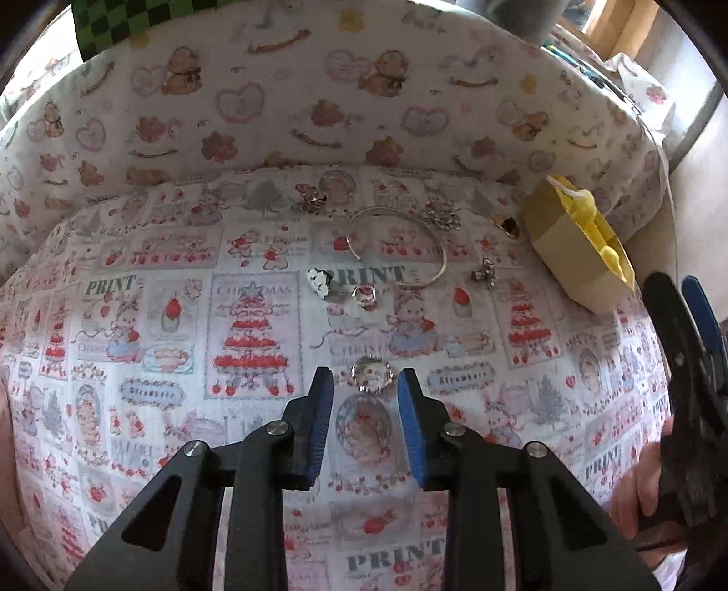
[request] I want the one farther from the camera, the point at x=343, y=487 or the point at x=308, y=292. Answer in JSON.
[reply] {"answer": "point at x=308, y=292"}
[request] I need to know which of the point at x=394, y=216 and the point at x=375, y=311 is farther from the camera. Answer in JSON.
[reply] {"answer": "point at x=394, y=216"}
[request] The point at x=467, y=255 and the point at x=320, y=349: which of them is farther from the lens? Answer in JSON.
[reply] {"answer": "point at x=467, y=255"}
